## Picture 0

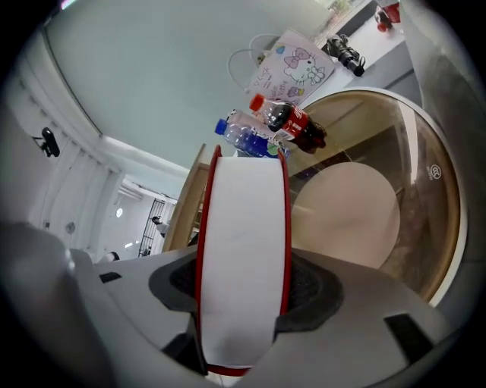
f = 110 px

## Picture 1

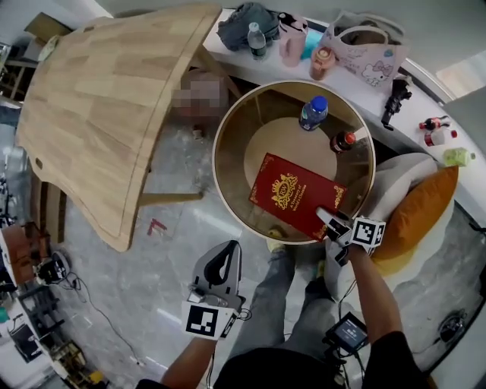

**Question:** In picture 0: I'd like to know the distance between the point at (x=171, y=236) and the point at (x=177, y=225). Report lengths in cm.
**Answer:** 5.7

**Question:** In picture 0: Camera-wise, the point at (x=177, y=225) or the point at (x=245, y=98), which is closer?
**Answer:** point at (x=177, y=225)

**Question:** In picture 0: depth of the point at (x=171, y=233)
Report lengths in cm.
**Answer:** 45.1

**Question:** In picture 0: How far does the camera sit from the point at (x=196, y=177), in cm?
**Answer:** 60.7

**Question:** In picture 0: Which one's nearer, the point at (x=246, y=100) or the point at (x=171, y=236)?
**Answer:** point at (x=171, y=236)

